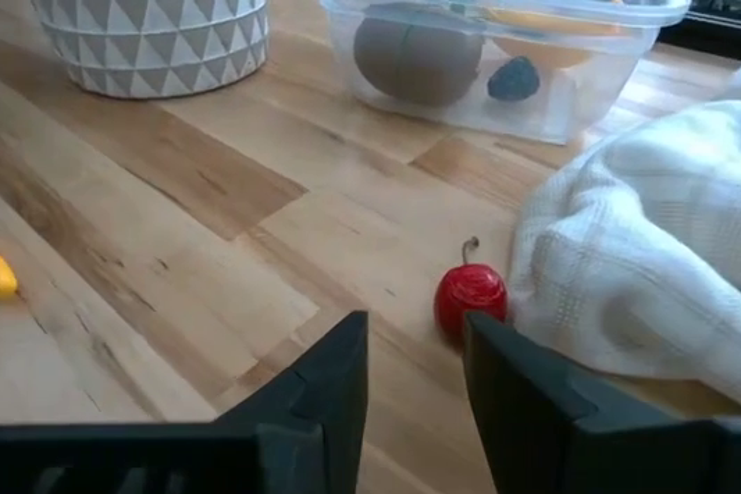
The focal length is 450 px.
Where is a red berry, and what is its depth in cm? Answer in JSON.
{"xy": [470, 295], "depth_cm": 12.8}
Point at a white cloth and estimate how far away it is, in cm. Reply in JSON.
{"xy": [676, 251], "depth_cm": 11.2}
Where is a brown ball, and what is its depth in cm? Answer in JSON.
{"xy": [419, 56], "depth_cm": 21.3}
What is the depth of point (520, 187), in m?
0.201
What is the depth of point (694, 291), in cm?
10.7
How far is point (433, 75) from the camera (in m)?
0.220
